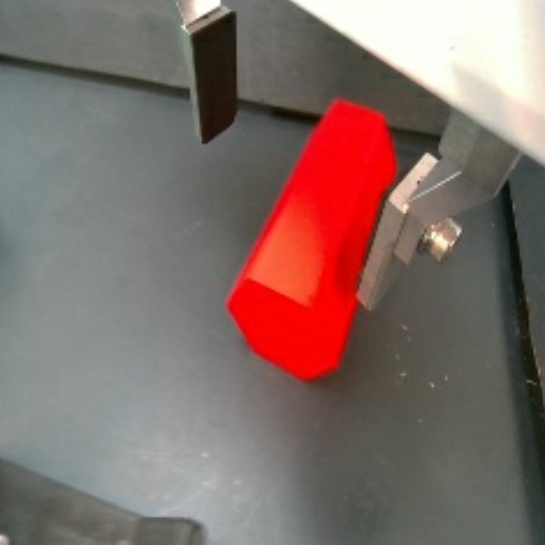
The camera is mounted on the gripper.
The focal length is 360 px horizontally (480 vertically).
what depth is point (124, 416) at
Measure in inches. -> Maybe 6.2 in.
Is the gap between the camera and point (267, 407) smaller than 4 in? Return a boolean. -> False
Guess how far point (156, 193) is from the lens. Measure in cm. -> Maybe 22.4 cm.
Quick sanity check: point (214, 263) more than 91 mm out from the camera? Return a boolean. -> True
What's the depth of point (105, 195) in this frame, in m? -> That's 0.224 m.
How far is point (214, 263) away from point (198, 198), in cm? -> About 4.1 cm apart.
